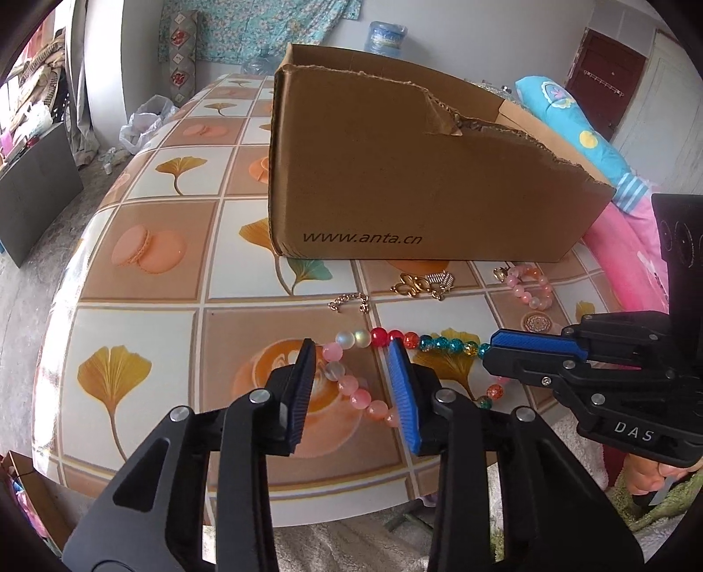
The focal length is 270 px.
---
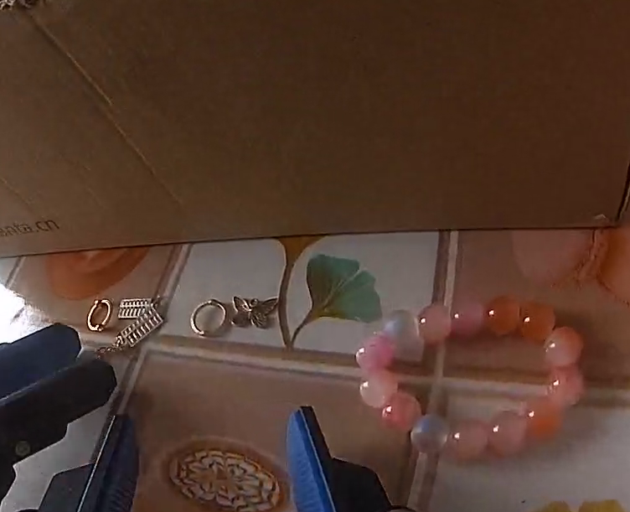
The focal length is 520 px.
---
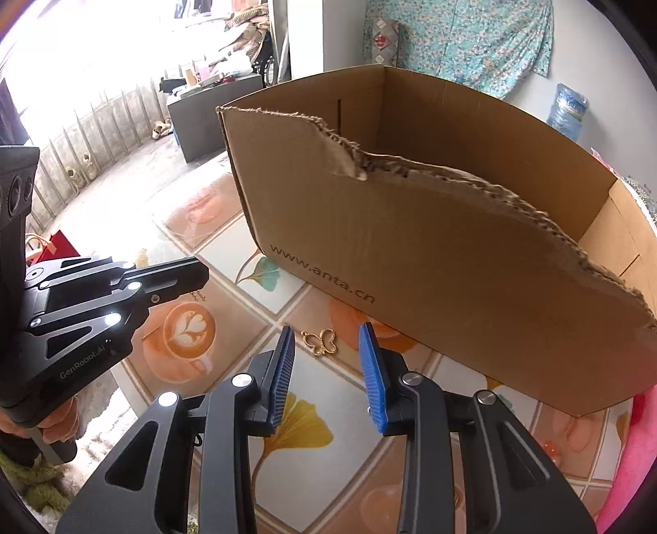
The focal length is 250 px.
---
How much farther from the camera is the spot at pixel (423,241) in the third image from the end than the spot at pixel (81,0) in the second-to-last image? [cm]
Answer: 8.1 cm
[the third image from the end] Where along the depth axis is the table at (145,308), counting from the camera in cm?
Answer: 12.2 cm
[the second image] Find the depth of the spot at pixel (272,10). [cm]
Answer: 10.0 cm
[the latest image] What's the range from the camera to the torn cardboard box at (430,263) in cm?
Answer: 9.8 cm
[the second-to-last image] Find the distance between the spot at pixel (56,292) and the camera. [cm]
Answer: 19.9 cm
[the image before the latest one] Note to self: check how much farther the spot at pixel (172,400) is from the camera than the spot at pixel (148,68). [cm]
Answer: 3.5 cm
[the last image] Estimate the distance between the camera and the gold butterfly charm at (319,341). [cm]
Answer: 15.3 cm
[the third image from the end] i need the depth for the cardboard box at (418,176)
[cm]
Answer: 13.9 cm
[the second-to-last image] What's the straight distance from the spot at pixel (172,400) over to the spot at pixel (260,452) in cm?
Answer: 3.6 cm
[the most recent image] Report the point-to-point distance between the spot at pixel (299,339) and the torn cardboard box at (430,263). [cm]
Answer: 9.4 cm
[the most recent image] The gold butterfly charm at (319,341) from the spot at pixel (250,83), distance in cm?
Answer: 148.8 cm
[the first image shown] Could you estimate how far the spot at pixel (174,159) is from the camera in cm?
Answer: 20.9 cm
